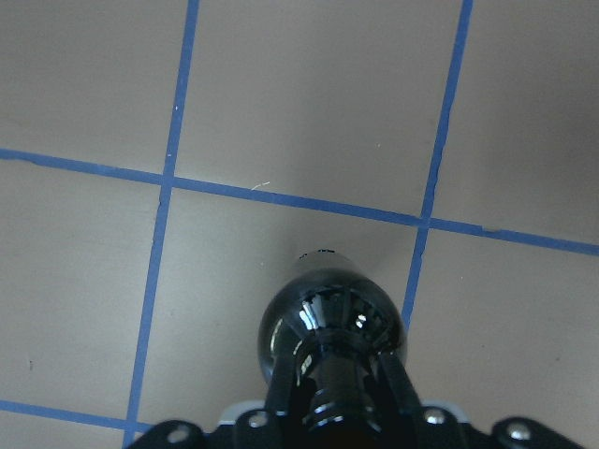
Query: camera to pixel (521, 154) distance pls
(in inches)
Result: about 16 inches
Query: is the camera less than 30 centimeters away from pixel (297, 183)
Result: nope
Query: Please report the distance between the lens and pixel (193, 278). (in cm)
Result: about 41 centimeters
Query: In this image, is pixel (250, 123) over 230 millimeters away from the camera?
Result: yep
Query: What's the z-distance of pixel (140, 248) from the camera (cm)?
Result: about 40 centimeters
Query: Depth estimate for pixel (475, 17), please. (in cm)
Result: about 39 centimeters
